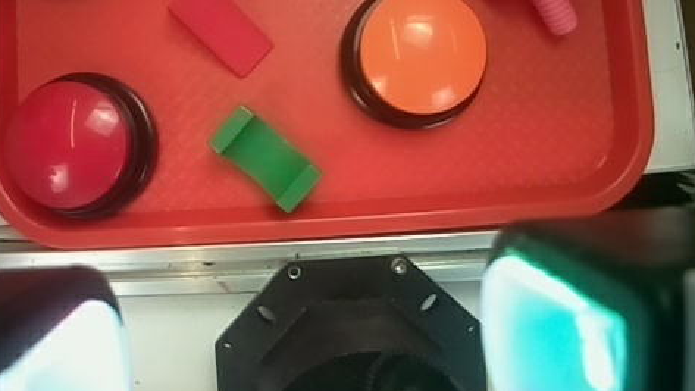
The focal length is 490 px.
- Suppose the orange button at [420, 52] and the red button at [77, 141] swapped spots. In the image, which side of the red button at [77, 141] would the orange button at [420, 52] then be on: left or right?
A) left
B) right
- A)
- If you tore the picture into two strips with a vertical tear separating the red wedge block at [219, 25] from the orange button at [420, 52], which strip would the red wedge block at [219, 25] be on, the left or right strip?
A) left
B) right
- A)
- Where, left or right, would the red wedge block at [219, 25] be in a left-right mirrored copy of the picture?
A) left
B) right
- B)
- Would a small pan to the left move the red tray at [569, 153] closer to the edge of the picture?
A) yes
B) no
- A)
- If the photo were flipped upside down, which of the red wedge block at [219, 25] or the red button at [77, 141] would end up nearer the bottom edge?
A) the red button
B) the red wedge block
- B)
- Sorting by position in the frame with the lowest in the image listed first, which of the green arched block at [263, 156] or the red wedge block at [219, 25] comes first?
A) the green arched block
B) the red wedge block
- A)
